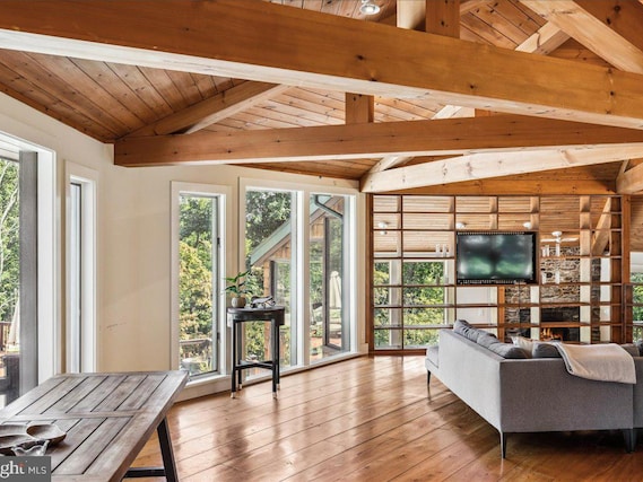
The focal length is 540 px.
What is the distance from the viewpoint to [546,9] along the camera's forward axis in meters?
2.49

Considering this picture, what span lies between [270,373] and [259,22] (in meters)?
4.79

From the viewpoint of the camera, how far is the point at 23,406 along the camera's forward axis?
2.52m

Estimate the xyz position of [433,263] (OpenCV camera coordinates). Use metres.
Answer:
(1.59, 0.32, 7.69)

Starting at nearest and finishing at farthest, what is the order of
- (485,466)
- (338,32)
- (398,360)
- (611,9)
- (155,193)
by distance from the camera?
(338,32) → (611,9) → (485,466) → (155,193) → (398,360)

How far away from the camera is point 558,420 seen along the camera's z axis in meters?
3.82

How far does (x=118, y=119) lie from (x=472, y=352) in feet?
10.9

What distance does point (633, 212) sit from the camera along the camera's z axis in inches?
327

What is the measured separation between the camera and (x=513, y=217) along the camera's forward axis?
307 inches

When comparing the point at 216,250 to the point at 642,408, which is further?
the point at 216,250

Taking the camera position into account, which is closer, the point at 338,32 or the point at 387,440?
the point at 338,32

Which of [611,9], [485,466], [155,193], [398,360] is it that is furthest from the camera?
[398,360]

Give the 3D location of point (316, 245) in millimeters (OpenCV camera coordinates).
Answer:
(-55, 57, 6812)

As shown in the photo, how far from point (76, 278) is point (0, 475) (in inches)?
101

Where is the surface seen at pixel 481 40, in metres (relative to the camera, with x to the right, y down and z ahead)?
(1.38, -1.73, 4.63)

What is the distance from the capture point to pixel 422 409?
488 cm

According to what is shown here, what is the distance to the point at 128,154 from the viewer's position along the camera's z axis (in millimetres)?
4505

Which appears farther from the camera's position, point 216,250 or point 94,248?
point 216,250

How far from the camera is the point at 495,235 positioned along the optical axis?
7343 millimetres

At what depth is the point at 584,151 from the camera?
475 centimetres

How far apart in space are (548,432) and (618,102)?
2.85 metres

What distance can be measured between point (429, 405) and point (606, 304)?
12.6 feet

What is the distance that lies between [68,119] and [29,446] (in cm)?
250
